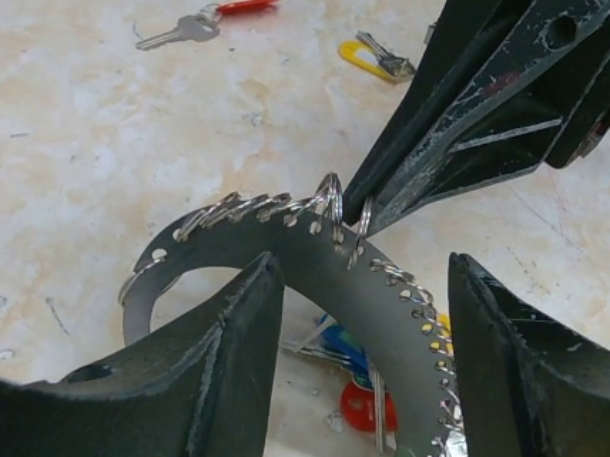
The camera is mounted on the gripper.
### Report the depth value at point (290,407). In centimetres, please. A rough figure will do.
Approximately 23 cm

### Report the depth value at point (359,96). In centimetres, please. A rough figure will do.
Approximately 34 cm

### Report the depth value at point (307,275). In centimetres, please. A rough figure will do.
Approximately 17 cm

